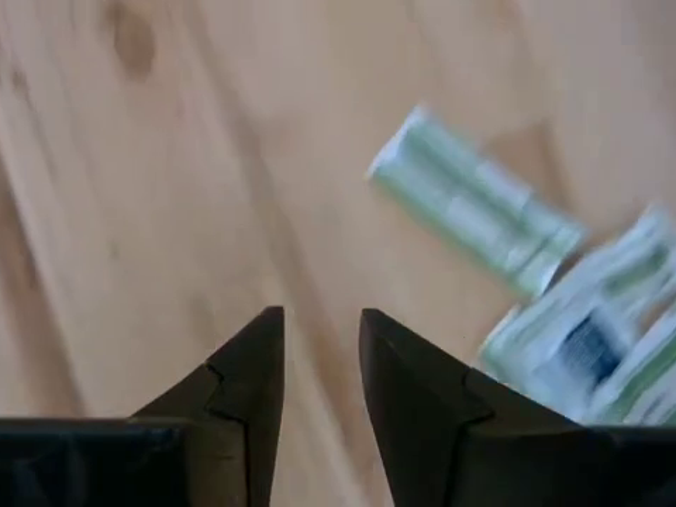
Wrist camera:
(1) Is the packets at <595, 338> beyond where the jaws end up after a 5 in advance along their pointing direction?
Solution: No.
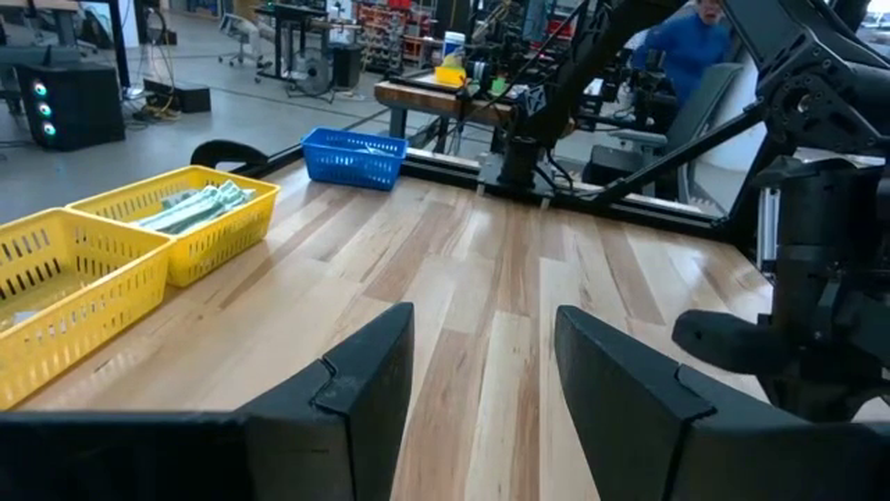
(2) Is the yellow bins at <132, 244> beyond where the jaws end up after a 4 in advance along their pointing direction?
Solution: Yes.
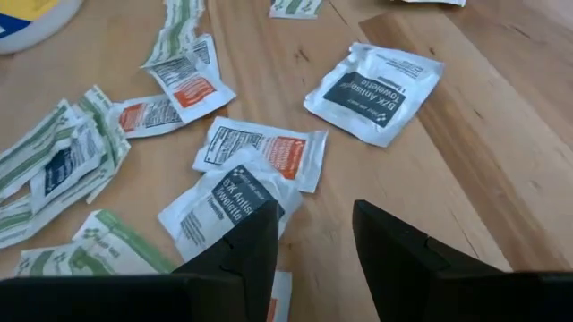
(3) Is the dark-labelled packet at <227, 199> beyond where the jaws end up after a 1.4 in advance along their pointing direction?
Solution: No.
